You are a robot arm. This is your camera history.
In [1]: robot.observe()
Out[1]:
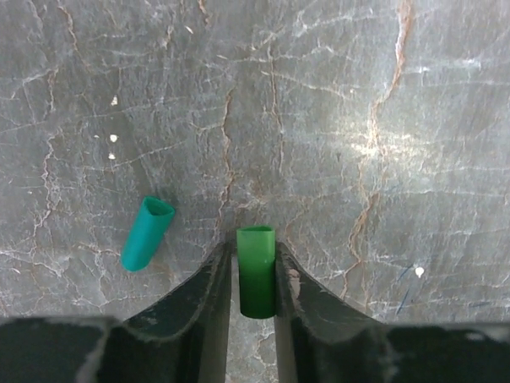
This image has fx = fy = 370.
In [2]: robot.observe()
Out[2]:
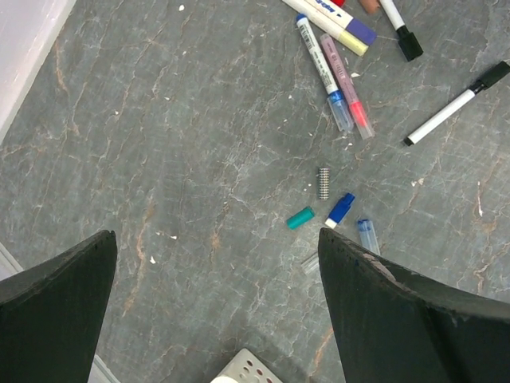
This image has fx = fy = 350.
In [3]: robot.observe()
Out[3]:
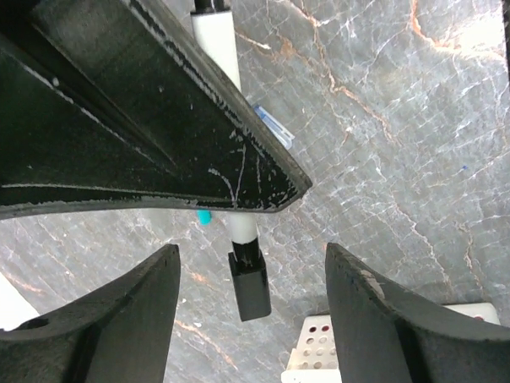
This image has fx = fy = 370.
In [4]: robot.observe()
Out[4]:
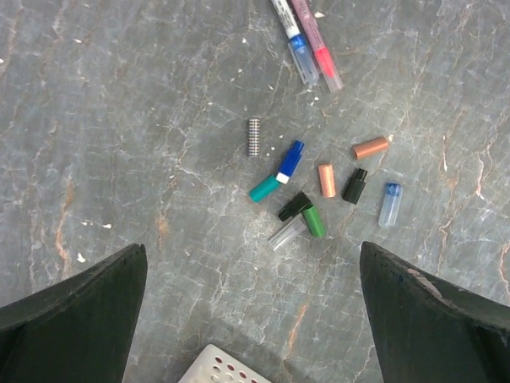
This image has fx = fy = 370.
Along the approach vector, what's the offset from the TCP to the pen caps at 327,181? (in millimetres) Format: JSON {"answer_mm": 154}
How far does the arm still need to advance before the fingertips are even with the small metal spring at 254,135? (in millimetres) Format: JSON {"answer_mm": 183}
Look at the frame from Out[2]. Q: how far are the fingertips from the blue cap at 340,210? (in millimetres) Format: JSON {"answer_mm": 252}
